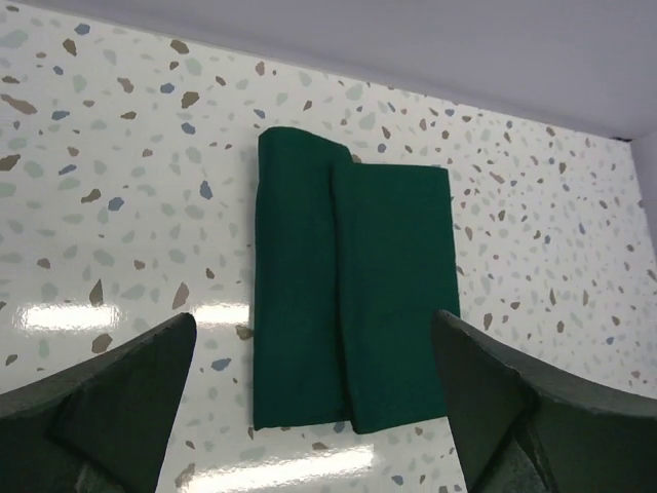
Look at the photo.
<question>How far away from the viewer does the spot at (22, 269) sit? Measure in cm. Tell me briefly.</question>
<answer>About 35.2 cm.</answer>
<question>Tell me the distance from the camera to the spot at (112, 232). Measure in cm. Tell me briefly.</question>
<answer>Maybe 38.8 cm.</answer>
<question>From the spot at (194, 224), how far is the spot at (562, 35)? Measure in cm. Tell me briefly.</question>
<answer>Straight line: 51.0 cm.</answer>
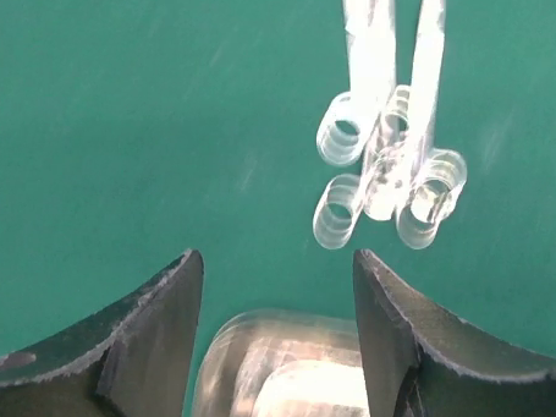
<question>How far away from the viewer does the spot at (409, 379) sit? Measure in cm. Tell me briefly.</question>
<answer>About 7.8 cm.</answer>
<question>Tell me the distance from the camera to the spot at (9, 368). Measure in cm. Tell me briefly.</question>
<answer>Maybe 7.0 cm.</answer>
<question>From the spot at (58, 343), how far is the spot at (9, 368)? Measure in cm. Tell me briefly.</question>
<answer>Straight line: 1.5 cm.</answer>
